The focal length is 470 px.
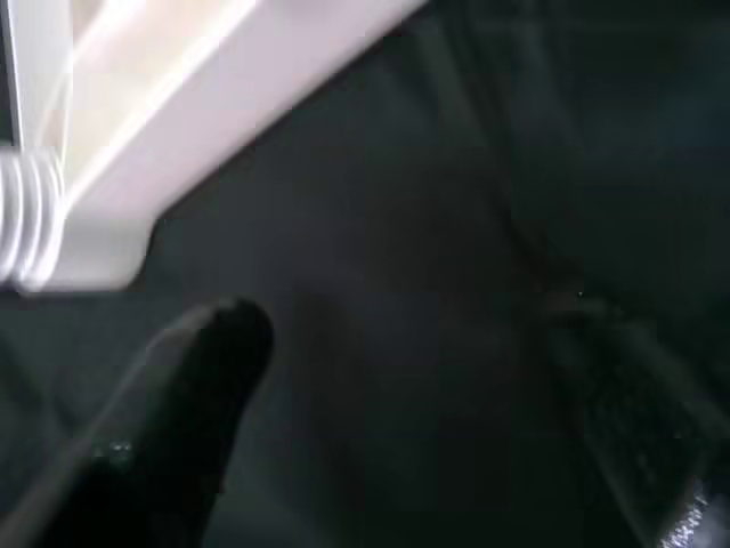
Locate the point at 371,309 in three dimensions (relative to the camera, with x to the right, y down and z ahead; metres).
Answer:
(0.000, 0.009, 0.112)

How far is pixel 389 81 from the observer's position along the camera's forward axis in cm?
11.8

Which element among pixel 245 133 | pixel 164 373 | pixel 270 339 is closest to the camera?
pixel 164 373

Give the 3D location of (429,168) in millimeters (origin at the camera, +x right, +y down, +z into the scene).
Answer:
(14, -25, 111)

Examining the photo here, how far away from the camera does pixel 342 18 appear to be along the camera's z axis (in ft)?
0.358

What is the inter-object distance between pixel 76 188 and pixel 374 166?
0.093 metres

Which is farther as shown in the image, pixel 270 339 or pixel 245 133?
pixel 245 133

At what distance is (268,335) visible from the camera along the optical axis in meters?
0.098

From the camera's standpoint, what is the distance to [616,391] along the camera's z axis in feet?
0.247

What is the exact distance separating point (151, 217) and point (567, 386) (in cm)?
14.1

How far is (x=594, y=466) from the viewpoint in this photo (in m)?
0.084

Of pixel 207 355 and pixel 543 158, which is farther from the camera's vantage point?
pixel 543 158

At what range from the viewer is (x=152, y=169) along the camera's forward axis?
0.449ft

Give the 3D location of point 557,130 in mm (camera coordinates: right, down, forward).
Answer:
(40, -30, 98)

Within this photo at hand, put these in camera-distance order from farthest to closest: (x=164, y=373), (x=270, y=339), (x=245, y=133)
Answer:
(x=245, y=133) > (x=270, y=339) > (x=164, y=373)

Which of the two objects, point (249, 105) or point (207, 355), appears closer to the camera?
point (207, 355)

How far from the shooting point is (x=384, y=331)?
109 millimetres

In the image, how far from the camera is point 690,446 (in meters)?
0.061

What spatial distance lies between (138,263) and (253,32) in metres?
0.099

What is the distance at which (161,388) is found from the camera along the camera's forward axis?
0.205 feet

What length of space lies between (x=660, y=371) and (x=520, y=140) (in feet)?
0.182

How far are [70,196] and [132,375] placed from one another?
102 millimetres
